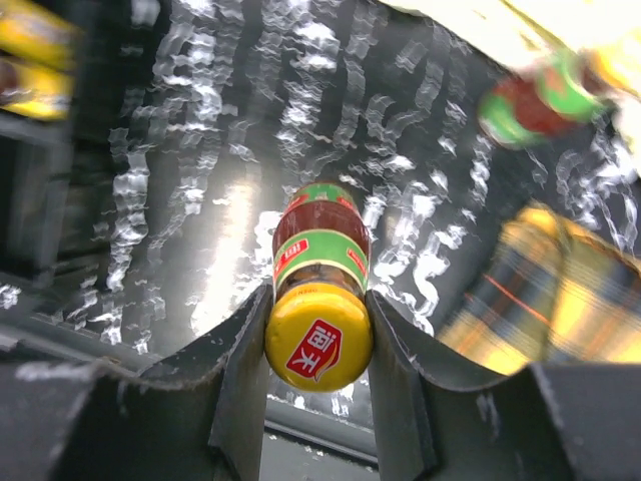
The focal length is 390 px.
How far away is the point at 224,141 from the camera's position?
1.340ft

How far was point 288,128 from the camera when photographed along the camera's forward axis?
0.399m

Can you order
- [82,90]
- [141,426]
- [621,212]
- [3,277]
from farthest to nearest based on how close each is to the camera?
1. [3,277]
2. [621,212]
3. [82,90]
4. [141,426]

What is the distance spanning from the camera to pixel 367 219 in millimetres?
402

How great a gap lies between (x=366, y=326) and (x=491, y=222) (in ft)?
1.084

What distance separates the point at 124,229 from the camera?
435mm

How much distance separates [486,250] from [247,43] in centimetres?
31.7

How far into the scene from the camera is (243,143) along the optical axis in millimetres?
406

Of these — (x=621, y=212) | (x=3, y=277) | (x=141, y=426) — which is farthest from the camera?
(x=3, y=277)

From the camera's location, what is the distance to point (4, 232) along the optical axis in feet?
1.442

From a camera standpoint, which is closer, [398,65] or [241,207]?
[398,65]

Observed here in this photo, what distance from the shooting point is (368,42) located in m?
0.379

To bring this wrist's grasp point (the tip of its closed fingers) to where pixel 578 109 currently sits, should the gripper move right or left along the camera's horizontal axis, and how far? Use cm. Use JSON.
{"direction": "right", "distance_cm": 15.6}

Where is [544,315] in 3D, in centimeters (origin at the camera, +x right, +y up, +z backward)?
(20.6, -6.6, -36.5)

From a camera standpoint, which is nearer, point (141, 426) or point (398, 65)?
point (141, 426)

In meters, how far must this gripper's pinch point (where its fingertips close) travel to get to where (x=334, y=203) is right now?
0.046

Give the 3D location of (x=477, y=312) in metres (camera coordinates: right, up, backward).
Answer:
(0.146, -0.065, -0.375)

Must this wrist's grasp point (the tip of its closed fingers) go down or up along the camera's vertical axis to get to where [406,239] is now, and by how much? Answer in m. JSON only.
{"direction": "up", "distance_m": 0.024}

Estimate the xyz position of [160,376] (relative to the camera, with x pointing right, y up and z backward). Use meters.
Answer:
(-0.014, -0.011, -0.033)

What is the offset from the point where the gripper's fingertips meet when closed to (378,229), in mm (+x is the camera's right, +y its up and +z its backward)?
(57, 35, -254)

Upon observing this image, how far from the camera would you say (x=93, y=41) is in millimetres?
348

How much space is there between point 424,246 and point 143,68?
34.5 centimetres

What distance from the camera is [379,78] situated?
382 mm

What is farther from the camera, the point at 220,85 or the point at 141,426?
the point at 220,85

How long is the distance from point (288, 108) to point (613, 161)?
317 mm

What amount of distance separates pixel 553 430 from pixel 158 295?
461 millimetres

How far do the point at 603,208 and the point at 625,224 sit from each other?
0.026 metres
